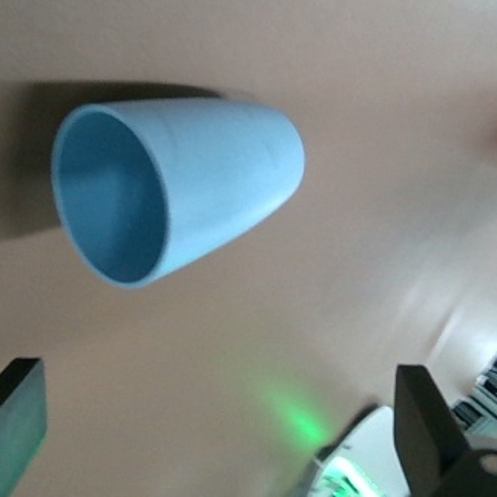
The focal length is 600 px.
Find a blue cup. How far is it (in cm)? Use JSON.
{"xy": [203, 192], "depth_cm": 24.0}
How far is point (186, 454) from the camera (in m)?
0.506
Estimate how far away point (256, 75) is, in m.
0.327
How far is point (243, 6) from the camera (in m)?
0.294
